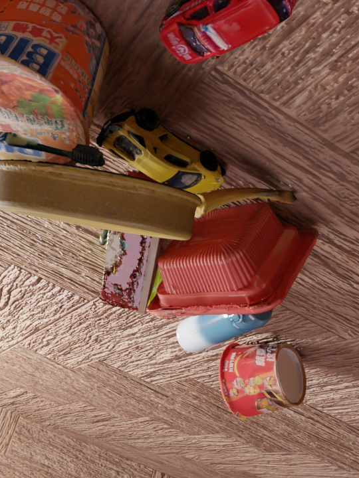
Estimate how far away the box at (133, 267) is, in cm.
76.5
